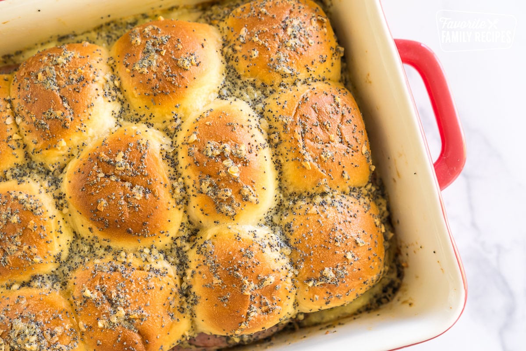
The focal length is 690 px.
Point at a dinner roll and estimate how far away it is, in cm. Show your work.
Location: (226, 165)
Edges: (217, 99), (235, 222)
Size in the image = √((235 - 217)² + (222 - 99)²) = 124 px
Actual size ≈ 6.0 cm
Depth = focal length × actual size / size in the image = 690 × 6.0 / 124 = 33.4 cm
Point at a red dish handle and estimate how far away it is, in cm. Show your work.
Location: (439, 107)
Edges: (417, 42), (457, 176)
Size in the image = √((457 - 417)² + (176 - 42)²) = 140 px
Actual size ≈ 7.0 cm
Depth = focal length × actual size / size in the image = 690 × 7.0 / 140 = 34.5 cm
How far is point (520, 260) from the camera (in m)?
0.42
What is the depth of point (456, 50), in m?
0.43
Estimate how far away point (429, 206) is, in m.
0.33
